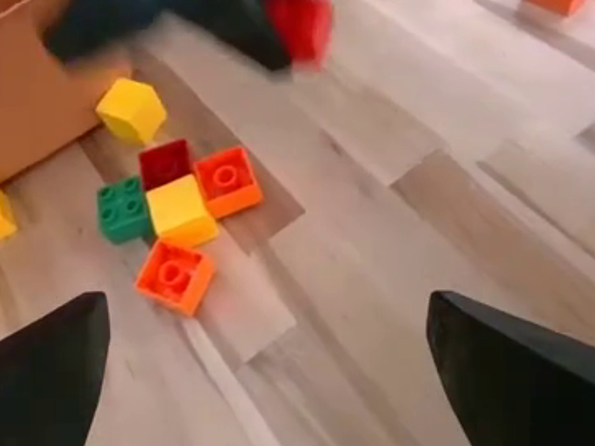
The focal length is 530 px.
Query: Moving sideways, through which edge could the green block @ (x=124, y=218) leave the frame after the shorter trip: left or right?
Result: left
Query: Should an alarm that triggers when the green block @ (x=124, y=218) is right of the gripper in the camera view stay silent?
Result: yes
